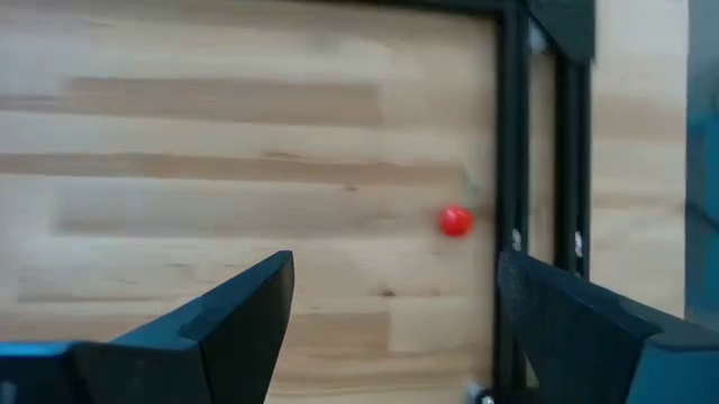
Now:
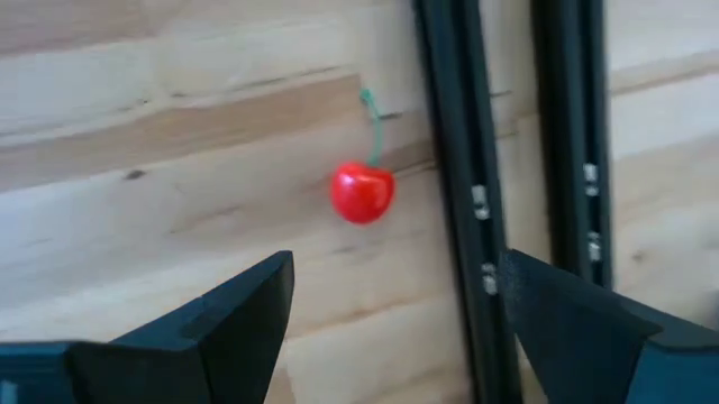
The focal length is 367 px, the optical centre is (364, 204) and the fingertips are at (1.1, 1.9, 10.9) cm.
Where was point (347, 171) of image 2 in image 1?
[451, 208]
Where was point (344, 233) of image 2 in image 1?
[438, 242]
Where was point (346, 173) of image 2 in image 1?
[451, 208]
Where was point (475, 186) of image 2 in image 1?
[514, 229]
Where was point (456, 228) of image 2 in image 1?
[499, 254]
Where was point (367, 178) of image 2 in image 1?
[460, 212]
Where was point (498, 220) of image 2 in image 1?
[524, 252]
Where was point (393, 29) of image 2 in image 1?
[486, 147]
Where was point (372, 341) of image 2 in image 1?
[438, 313]
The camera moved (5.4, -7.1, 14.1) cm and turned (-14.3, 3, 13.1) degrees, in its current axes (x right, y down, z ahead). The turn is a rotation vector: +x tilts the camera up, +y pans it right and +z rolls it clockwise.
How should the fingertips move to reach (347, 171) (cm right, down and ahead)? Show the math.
In image 1: (451, 208)
Lens distortion: small
With the camera's turn undone = (451, 208) rotated by (14.3, -3, -13.1) degrees = (422, 98)
Shift in x = 422 - 347 = 75 px
Pixels from centre = 422 - 364 = 58 px
Depth = (focal length * move right - pixels from centre * move ahead) / shift = (367 * 5.4 - 58 * 14.1) / 75 = (1981.8 - 817.8) / 75 = 1164 / 75 = 15.5 cm
Right of the camera = (x - centre x) * depth / focal length = (347 - 364) * 15.5 / 367 = -0.7 cm
Down from the camera = (y - centre y) * depth / focal length = (171 - 204) * 15.5 / 367 = -1.4 cm
Offset = (right, down, depth) - fingertips = (-0.7, -1.4, 15.5) - (1.1, 1.9, 10.9) = (-1.8, -3.3, 4.6) cm
Between the fingers? no
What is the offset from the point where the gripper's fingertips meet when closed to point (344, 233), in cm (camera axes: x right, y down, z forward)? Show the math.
In image 1: (438, 242)
Lens distortion: small
With the camera's turn undone = (438, 242) rotated by (14.3, -3, -13.1) degrees = (415, 135)
Shift in y = 135 - 233 = -98 px
Pixels from centre = 135 - 204 = -69 px
Depth = (focal length * move down - pixels from centre * move ahead) / shift = (367 * (-7.1) - (-69) * 14.1) / (-98) = (-2605.7 - (-972.9)) / (-98) = -1632.8 / (-98) = 16.7 cm
Right of the camera = (x - centre x) * depth / focal length = (344 - 364) * 16.7 / 367 = -0.9 cm
Down from the camera = (y - centre y) * depth / focal length = (233 - 204) * 16.7 / 367 = 1.3 cm
Offset = (right, down, depth) - fingertips = (-0.9, 1.3, 16.7) - (1.1, 1.9, 10.9) = (-2.0, -0.6, 5.8) cm
Between the fingers? no
